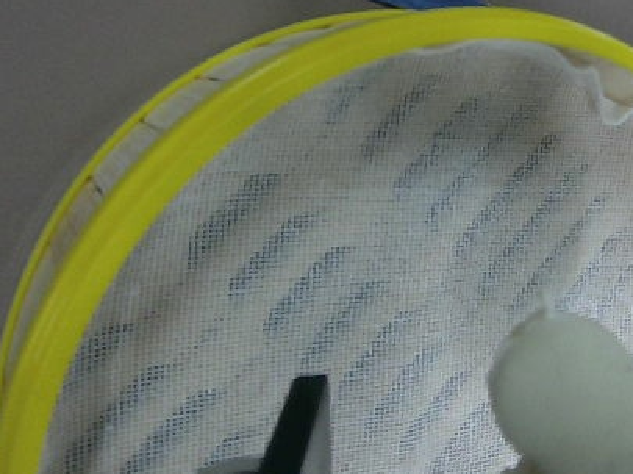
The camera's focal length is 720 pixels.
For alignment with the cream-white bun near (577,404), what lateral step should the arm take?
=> right by 19 mm
